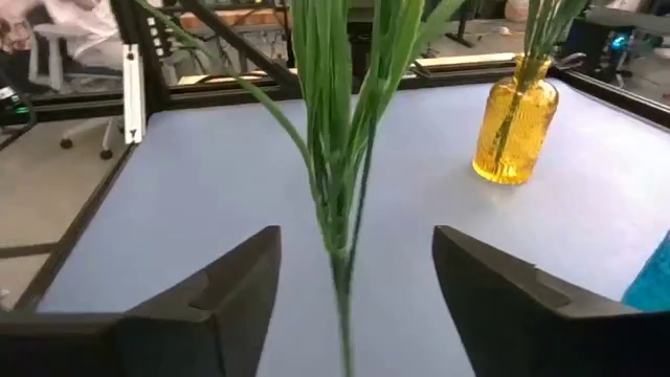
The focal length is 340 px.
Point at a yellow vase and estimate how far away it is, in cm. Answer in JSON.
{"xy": [519, 110], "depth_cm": 33.6}
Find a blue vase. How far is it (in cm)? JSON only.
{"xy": [647, 292], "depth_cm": 19.2}
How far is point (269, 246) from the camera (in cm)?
9.0
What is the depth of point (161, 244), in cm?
31.4
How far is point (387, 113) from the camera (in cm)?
54.3
